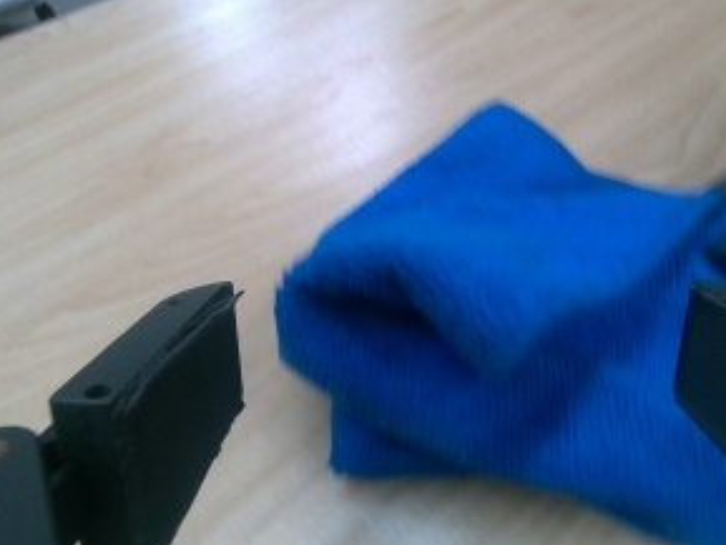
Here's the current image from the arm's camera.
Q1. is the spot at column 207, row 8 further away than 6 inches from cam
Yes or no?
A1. Yes.

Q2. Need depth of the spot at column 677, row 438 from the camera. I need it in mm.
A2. Its depth is about 135 millimetres.

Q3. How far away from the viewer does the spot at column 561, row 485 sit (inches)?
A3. Estimated at 5.5 inches.

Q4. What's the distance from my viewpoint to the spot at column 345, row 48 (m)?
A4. Roughly 0.301 metres.

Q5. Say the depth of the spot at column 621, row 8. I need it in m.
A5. 0.300 metres.

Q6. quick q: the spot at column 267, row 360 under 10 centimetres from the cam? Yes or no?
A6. No.

